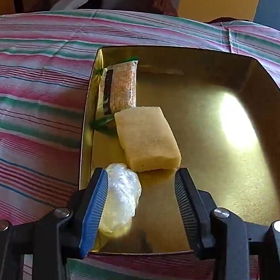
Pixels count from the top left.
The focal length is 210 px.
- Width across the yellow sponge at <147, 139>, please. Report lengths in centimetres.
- Roughly 5.7 centimeters.
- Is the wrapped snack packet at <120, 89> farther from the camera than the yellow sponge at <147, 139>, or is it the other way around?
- The wrapped snack packet is more distant.
